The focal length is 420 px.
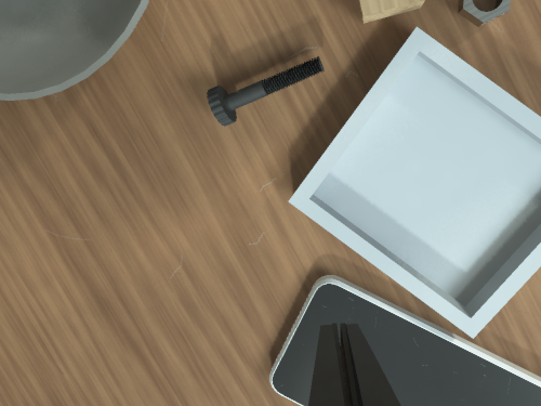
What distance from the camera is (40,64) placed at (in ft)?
0.69

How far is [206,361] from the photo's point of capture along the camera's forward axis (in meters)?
0.25

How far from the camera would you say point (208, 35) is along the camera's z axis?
0.674ft

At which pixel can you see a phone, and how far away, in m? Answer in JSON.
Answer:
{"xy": [439, 381], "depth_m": 0.212}

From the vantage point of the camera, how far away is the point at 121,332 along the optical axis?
258mm

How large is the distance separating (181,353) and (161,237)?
0.07 m

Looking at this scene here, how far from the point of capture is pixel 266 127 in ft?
0.69

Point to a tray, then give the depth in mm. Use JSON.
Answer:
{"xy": [451, 184], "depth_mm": 193}

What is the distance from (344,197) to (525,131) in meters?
0.09

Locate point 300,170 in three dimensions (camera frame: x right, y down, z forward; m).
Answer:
(0.015, -0.017, 0.211)

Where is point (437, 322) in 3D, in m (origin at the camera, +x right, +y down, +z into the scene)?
(0.086, 0.061, 0.214)

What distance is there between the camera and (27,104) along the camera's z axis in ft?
0.78

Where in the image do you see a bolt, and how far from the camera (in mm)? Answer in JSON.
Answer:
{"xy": [258, 90], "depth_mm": 193}

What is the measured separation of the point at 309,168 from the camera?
210 millimetres

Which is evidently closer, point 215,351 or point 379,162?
point 379,162

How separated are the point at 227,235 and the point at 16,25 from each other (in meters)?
0.15

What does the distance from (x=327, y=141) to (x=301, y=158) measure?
0.052ft

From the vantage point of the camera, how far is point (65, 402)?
0.28 meters
